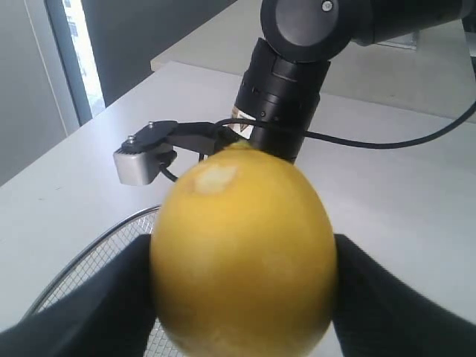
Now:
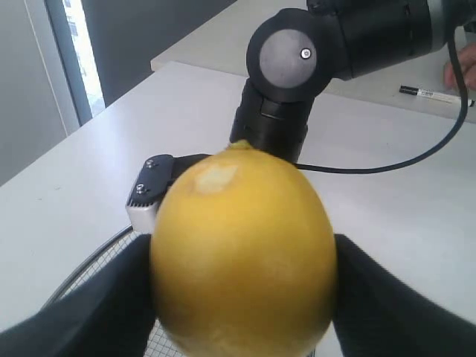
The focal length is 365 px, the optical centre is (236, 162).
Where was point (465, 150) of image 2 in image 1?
[466, 150]
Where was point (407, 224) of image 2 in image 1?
[408, 224]
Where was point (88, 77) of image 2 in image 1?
[89, 78]
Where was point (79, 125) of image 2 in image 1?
[79, 125]
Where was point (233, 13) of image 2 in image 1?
[233, 13]
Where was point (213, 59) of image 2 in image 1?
[213, 59]
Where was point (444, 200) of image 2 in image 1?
[445, 200]
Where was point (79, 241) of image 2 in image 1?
[79, 241]
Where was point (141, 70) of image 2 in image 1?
[141, 71]
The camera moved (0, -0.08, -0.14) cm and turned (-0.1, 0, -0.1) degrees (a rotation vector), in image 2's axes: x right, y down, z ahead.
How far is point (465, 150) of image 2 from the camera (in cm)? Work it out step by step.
Same point in image 1: (466, 150)
Lens distortion: small
Without the rotation = (466, 150) rotated by (0.1, 0, 0.1) degrees = (466, 150)
Parallax in x = 466 - 465 = 1 px, too small to triangulate
Depth ~ 58.4 cm
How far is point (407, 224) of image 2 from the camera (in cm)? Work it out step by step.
Same point in image 1: (408, 224)
Lens distortion: small
Without the rotation = (408, 224) rotated by (0.1, 0, 0.1) degrees = (408, 224)
Parallax in x = 408 - 407 = 1 px, too small to triangulate
Depth ~ 46.2 cm
